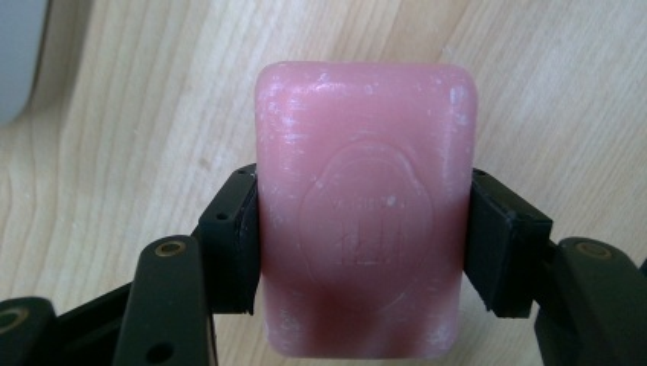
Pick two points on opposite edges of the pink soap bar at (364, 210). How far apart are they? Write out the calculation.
Physical size ~ 4.5 cm
Endpoints: (260, 210), (466, 210)
Apparent size = 466 - 260 = 206 px
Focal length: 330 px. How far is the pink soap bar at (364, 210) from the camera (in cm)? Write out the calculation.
Distance = focal length * physical size / apparent size = 330 * 4.5 / 206 = 7.2 cm
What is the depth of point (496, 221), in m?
0.066
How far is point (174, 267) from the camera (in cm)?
6.1
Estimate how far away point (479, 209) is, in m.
0.072
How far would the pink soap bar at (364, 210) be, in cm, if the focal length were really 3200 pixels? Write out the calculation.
Distance = focal length * physical size / apparent size = 3200 * 4.5 / 206 = 69.9 cm
